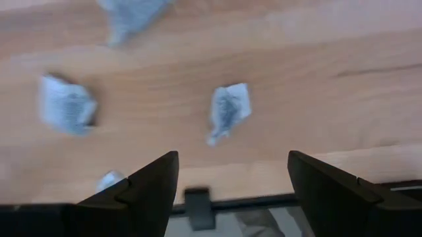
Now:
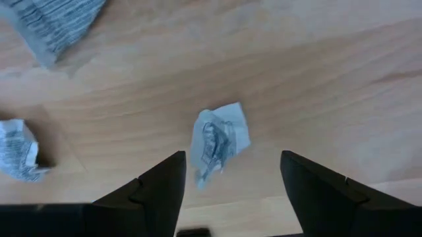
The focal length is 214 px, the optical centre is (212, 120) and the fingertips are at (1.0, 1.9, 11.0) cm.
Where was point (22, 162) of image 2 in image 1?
[75, 118]
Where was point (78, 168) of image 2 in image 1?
[117, 127]
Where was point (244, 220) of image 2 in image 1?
[238, 181]
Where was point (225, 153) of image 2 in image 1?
[233, 119]
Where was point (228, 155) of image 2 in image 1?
[235, 120]
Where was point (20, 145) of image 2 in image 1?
[76, 105]
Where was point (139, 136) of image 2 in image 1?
[169, 104]
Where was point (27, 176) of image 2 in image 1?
[76, 130]
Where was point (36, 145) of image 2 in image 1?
[89, 107]
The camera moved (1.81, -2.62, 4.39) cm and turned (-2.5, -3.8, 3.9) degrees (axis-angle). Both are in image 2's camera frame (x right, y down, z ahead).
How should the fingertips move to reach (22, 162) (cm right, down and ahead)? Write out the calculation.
Match in image 1: (75, 118)
Lens distortion: small
With the camera's turn undone = (75, 118) rotated by (2.5, 3.8, -3.9) degrees = (94, 117)
Shift in x = 94 − 22 = 72 px
Pixels from centre = 94 − 212 = -118 px
Depth = (focal length × move right − pixels from centre × move ahead) / shift = (214 × 1.81 − (-118) × 4.39) / 72 = (387.34 − (-518.02)) / 72 = 905.36 / 72 = 12.6 cm
Right of the camera = (x − centre x) × depth / focal length = (22 − 212) × 12.6 / 214 = -11.2 cm
Down from the camera = (y − centre y) × depth / focal length = (162 − 120) × 12.6 / 214 = 2.5 cm
From the fingertips = (right, down, depth) − fingertips = (-11.2, 2.5, 12.6) − (1.0, 1.9, 11.0) = (-12.2, 0.6, 1.6) cm
Would the fingertips close on that exact spot? no
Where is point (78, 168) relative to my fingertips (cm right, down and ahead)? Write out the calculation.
Match in image 1: (117, 127)
Lens distortion: small
With the camera's turn undone = (117, 127) rotated by (2.5, 3.8, -3.9) degrees = (134, 123)
Shift in x = 134 − 78 = 56 px
Pixels from centre = 134 − 212 = -78 px
Depth = (focal length × move right − pixels from centre × move ahead) / shift = (214 × 1.81 − (-78) × 4.39) / 56 = (387.34 − (-342.42)) / 56 = 729.76 / 56 = 13.0 cm
Right of the camera = (x − centre x) × depth / focal length = (78 − 212) × 13.0 / 214 = -8.1 cm
Down from the camera = (y − centre y) × depth / focal length = (168 − 120) × 13.0 / 214 = 2.9 cm
From the fingertips = (right, down, depth) − fingertips = (-8.1, 2.9, 13.0) − (1.0, 1.9, 11.0) = (-9.1, 1.0, 2.0) cm
Would the fingertips close on that exact spot? no
